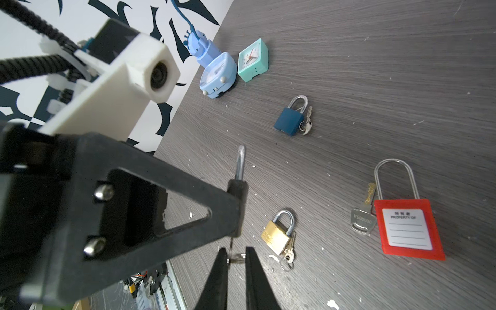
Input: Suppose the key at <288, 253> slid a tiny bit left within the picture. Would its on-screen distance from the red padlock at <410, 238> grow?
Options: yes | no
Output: yes
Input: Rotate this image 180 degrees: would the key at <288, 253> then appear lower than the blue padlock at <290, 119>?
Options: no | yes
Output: no
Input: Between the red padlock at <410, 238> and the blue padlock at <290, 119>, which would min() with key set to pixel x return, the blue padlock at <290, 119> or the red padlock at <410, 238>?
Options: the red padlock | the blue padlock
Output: the blue padlock
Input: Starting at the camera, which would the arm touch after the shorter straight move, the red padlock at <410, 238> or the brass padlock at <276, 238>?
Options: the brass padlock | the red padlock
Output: the red padlock
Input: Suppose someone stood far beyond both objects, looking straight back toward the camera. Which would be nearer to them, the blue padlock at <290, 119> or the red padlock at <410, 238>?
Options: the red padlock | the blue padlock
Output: the blue padlock
